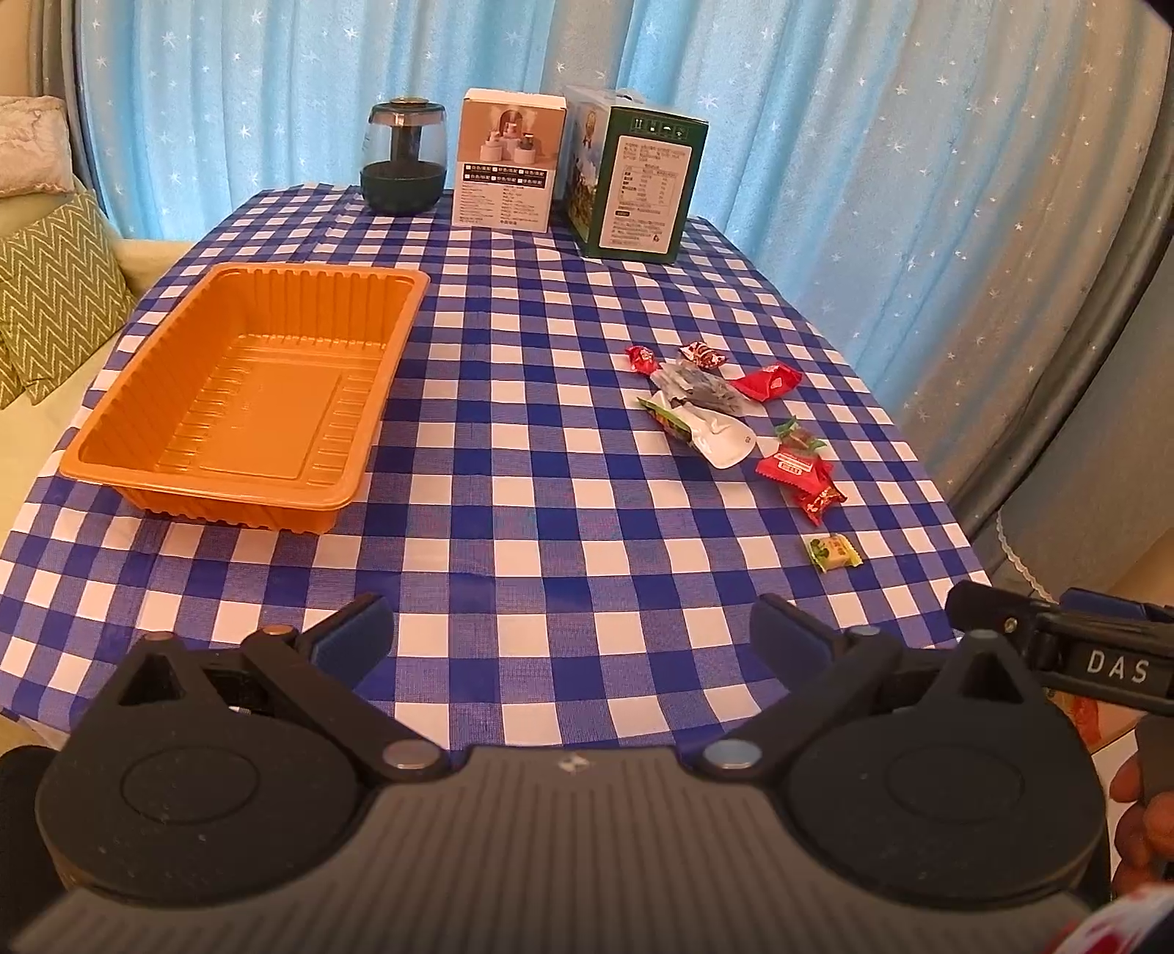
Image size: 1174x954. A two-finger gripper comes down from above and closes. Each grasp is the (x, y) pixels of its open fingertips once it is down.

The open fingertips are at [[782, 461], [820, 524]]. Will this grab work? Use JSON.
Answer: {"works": true}

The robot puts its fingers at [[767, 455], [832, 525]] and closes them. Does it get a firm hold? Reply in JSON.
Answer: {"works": true}

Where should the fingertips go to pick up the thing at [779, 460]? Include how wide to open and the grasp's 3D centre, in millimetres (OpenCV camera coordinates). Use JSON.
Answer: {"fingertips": [[765, 499], [842, 483]], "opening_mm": 89, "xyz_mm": [187, 21, 409]}

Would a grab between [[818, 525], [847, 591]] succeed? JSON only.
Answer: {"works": true}

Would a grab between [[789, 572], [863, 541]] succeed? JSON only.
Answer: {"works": true}

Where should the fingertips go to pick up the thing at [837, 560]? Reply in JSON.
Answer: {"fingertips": [[814, 531], [842, 579]]}

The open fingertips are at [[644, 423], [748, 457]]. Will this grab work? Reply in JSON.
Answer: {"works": true}

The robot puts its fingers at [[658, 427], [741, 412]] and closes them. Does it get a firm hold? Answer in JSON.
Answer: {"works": true}

